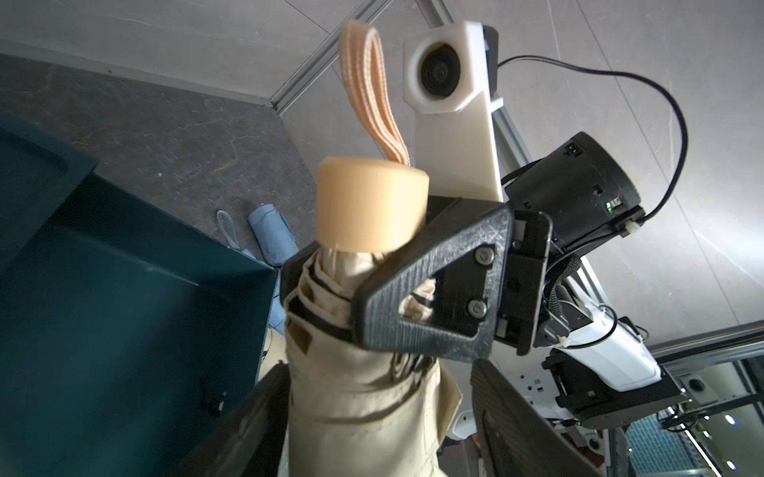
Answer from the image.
Operator: how far is the cream folded umbrella at (363, 404) off the gripper centerline, left or right?
Robot: Left 0.5cm.
Operator: Vertically, in the tool's frame, how far is it from the tool tip's line to the peach handle at (370, 207)?
Robot: Up 6.1cm.
Operator: would 4cm of forward travel leave the gripper short of the open teal drawer at (123, 330)
Answer yes or no.
Robot: Yes.
Operator: The peach handle at (370, 207) — depth?
Robot: 7.0cm.
Operator: Sideways, where's the peach handle at (370, 207) compared to the fingertips?
Robot: Left 0.3cm.
